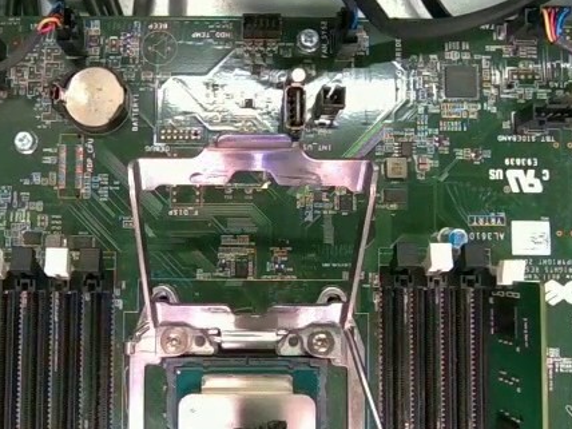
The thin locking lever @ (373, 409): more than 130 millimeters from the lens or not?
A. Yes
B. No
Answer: A
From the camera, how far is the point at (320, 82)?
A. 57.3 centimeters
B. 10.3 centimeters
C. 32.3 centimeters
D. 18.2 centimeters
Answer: D
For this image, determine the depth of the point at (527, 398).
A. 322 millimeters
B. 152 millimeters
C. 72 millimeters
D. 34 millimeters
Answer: B
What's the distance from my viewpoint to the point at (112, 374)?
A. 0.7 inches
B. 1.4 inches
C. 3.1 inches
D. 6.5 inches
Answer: D
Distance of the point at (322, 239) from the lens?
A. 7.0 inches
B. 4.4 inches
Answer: A
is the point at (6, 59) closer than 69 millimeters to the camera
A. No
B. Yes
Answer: A
